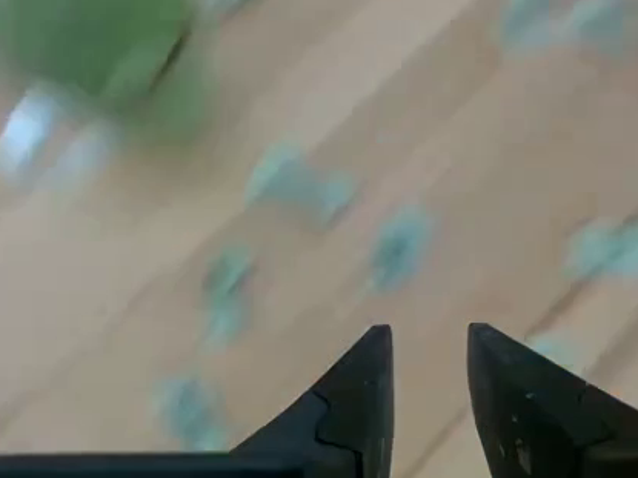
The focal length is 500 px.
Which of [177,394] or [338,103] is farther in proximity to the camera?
[338,103]

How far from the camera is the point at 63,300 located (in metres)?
0.312

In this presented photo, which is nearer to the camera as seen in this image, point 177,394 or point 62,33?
point 62,33

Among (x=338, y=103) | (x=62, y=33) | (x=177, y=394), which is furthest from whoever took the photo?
(x=338, y=103)

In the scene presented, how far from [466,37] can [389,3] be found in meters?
0.058

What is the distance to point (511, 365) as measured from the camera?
0.079 m

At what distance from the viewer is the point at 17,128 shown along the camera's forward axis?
32.3 centimetres

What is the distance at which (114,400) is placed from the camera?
306 millimetres

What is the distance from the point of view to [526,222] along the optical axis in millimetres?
325

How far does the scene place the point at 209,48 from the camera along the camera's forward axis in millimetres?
333

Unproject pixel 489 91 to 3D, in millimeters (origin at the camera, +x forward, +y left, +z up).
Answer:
(335, -119, 102)

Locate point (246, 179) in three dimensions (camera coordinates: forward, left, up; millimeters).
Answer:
(323, 44, 38)

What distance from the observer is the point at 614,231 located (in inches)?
12.80

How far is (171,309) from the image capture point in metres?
0.313

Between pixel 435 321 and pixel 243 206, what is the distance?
0.143 meters

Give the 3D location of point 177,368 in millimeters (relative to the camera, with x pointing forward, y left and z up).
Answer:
(309, 84, -78)

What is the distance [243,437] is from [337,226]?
0.141m

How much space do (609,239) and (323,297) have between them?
203 millimetres

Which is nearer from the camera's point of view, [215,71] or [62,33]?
[62,33]

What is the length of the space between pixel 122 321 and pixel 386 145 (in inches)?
7.77

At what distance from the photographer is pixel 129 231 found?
1.043ft

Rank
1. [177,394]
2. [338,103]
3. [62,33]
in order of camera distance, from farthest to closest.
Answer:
[338,103] → [177,394] → [62,33]

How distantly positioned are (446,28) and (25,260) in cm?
30.6
